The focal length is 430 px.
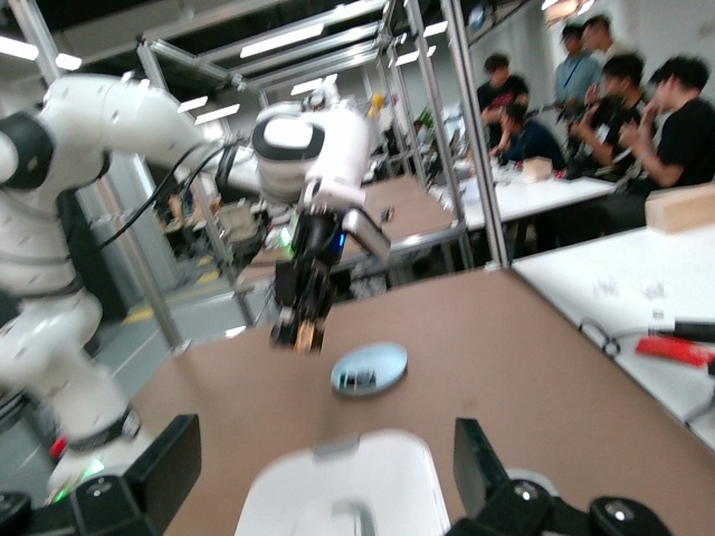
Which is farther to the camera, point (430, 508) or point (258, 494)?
point (258, 494)

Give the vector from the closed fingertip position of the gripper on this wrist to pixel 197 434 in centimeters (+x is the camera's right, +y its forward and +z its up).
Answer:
(-4.5, -1.6, 0.3)

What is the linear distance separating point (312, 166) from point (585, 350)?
68.1cm

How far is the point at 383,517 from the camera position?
442 millimetres

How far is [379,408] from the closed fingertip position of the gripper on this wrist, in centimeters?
77.0

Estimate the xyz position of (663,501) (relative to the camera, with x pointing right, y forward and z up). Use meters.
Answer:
(0.387, 0.549, -0.297)

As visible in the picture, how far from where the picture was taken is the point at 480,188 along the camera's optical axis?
4.509ft

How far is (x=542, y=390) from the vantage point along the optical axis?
0.81 m

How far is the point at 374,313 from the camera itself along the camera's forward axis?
53.80 inches

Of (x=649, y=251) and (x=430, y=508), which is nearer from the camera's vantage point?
(x=430, y=508)

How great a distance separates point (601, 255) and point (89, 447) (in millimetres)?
1398

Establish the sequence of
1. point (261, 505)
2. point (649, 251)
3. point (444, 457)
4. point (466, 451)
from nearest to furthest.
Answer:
point (466, 451), point (261, 505), point (444, 457), point (649, 251)

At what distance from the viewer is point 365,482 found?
495mm

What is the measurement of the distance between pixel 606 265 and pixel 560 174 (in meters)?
1.54

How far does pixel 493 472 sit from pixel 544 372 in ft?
2.73

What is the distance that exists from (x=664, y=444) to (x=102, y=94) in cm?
98.3

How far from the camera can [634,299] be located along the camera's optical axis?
1.02 metres

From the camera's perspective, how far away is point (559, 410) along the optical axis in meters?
0.75

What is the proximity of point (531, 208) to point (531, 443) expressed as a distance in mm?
1687

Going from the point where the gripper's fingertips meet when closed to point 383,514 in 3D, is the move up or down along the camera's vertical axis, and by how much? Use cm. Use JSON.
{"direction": "down", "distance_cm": 19.5}

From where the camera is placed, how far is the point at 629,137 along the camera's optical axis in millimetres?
2378

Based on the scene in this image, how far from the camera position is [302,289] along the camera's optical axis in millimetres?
555

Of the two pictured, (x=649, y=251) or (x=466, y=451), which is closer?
(x=466, y=451)

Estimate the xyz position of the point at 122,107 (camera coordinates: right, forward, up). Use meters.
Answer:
(-0.359, 0.647, 0.245)

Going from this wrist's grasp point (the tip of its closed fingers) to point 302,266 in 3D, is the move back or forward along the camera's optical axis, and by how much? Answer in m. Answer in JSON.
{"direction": "forward", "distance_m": 0.391}

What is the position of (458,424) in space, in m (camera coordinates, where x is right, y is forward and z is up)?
(0.033, 0.143, -0.051)

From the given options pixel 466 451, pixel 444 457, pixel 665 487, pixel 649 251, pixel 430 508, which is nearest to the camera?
pixel 466 451
